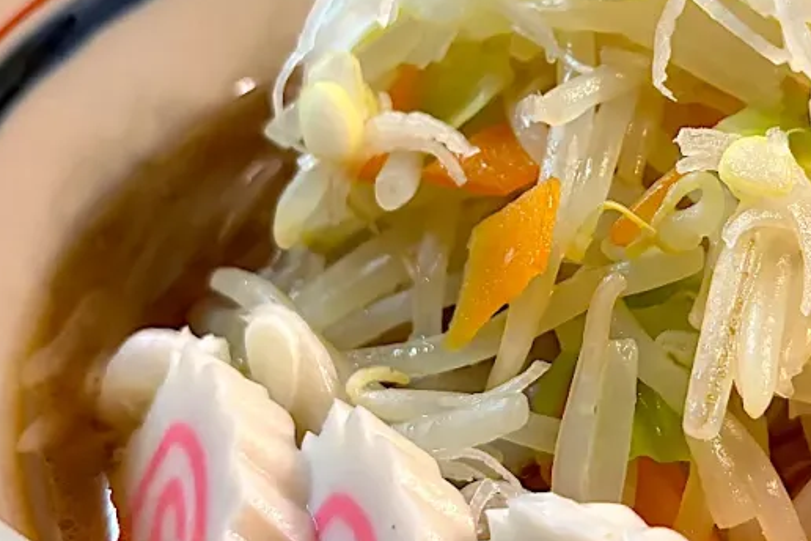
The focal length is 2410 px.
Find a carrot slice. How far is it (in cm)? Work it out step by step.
Pixel: (505, 260)
Edges: (448, 346), (554, 176)
Apparent size = sqrt((554 - 448)**2 + (346 - 176)**2) = 200 px
True size ~ 2.4 cm
Distance = focal length * true size / apparent size = 2410 * 2.4 / 200 = 28.9 cm
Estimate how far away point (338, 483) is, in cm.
26.7
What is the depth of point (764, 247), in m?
0.28
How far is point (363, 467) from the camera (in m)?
0.26
